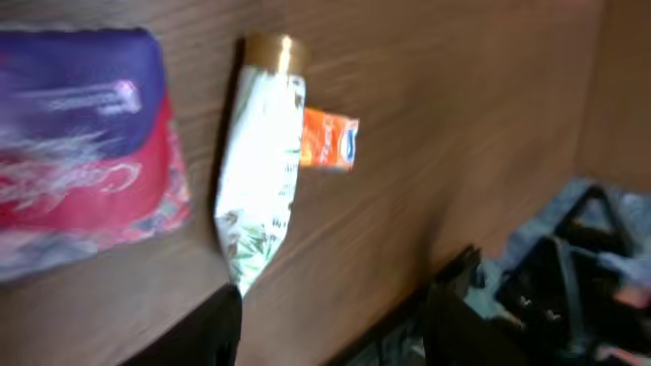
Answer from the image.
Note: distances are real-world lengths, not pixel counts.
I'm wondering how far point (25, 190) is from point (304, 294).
About 279mm, straight-line.
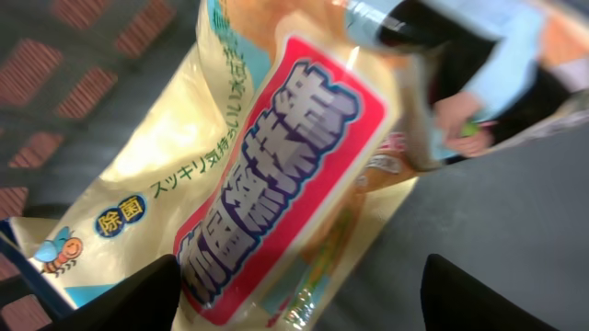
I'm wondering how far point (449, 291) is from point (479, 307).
About 12mm, straight-line.
